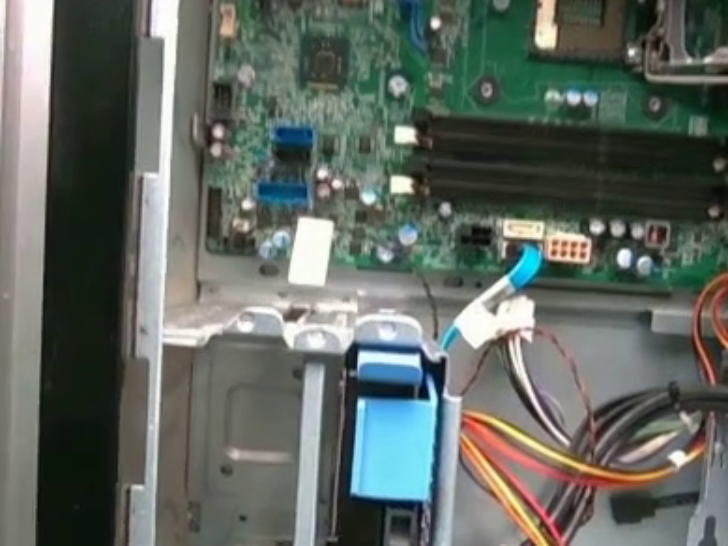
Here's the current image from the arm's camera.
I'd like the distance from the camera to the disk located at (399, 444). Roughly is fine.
19 centimetres
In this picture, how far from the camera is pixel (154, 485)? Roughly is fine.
18 centimetres
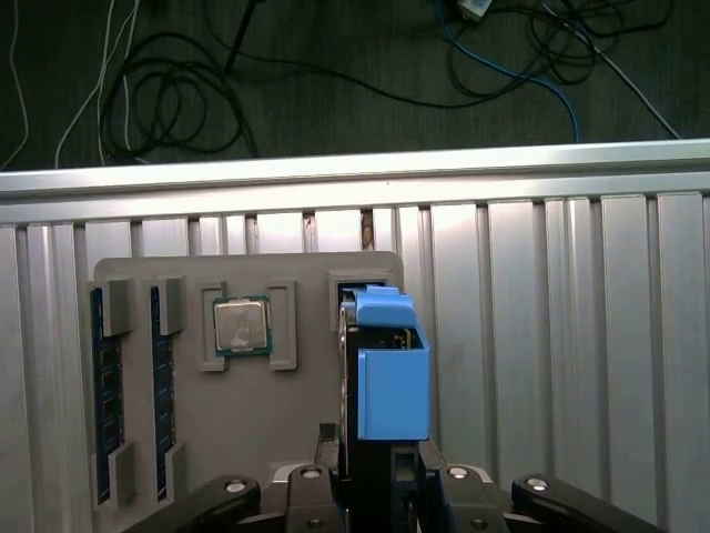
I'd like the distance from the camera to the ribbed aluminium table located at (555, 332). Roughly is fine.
31 centimetres
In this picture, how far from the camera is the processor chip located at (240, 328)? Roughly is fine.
28 centimetres
